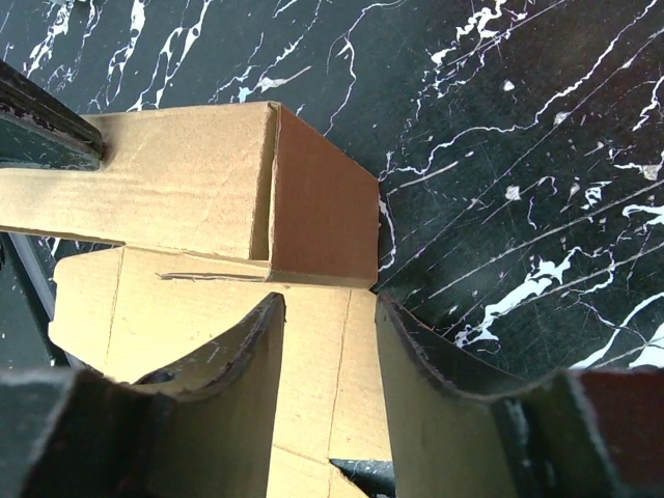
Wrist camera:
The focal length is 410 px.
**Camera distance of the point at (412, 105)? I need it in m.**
0.198

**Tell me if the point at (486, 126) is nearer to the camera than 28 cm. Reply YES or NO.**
YES

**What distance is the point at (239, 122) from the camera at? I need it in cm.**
12.4

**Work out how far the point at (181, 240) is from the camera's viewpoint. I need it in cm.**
13.1

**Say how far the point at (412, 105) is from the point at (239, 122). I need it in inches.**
4.1

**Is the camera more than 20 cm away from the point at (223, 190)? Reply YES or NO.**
NO

